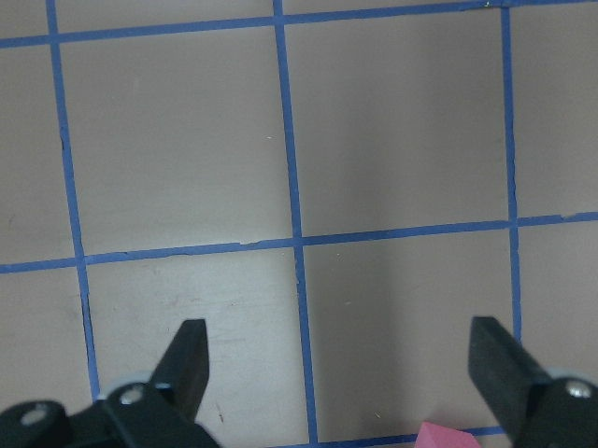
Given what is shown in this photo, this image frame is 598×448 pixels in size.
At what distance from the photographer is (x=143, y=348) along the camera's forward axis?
490 mm

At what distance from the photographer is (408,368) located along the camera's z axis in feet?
1.630

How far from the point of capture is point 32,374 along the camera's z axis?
490 millimetres

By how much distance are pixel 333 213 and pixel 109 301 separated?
26.6 cm

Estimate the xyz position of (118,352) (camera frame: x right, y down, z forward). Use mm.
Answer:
(-212, 146, 490)

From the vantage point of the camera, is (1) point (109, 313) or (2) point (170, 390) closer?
(2) point (170, 390)

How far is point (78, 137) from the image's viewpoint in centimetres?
47.1

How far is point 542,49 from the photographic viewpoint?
0.472m

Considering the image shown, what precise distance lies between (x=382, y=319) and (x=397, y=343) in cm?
3.3

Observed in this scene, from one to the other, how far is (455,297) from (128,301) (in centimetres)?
36.5

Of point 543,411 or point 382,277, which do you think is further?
point 382,277

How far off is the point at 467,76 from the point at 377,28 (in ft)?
0.360

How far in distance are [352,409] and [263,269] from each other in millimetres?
191

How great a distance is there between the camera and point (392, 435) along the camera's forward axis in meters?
0.503

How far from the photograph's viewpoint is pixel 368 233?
48.4 cm

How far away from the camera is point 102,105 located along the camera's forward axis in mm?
468

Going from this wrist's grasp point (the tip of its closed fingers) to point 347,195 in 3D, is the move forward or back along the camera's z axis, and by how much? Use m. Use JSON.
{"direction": "forward", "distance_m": 0.322}

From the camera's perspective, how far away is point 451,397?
500mm

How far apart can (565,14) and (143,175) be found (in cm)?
49.0

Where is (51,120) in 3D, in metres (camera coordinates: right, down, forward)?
(-0.274, -0.109, 0.469)

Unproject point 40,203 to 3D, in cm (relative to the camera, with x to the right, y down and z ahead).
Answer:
(-29.0, -2.1, 47.5)

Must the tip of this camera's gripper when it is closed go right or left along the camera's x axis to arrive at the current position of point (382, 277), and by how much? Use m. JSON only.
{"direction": "right", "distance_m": 0.073}

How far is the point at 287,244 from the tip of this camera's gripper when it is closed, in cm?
32.7

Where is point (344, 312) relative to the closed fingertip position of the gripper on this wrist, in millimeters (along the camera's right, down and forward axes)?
(31, 63, 332)

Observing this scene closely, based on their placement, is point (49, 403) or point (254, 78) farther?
point (254, 78)
